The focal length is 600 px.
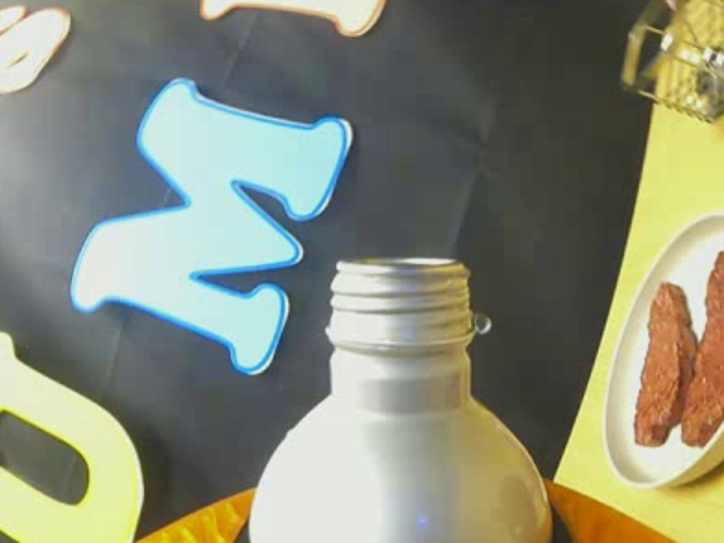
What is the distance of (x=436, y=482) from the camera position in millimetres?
102

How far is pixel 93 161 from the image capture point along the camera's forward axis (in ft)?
2.35

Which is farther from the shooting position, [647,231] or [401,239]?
[401,239]

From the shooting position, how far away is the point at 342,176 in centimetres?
66.1

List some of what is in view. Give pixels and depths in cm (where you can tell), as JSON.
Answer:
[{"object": "bottle", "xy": [401, 523], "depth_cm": 9.7}, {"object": "clear holder", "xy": [704, 58]}, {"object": "small dish", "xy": [693, 348], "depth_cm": 30.8}]

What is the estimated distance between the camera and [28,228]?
70.9cm

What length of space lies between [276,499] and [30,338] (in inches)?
27.23

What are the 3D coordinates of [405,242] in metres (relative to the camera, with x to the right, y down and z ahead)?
(0.045, -0.034, 0.636)

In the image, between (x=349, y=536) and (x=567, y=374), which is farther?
(x=567, y=374)

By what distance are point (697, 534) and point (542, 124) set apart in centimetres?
53.1

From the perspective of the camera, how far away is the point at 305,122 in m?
0.68

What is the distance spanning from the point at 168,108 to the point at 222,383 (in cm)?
39.4

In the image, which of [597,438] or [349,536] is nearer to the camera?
[349,536]

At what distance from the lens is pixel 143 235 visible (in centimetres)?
67.8

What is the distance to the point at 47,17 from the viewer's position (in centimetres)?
80.3

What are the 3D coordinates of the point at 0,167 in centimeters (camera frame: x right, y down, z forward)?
(-51.7, -16.3, 74.2)

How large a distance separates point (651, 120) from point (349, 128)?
0.35 metres

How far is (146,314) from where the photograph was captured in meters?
0.66
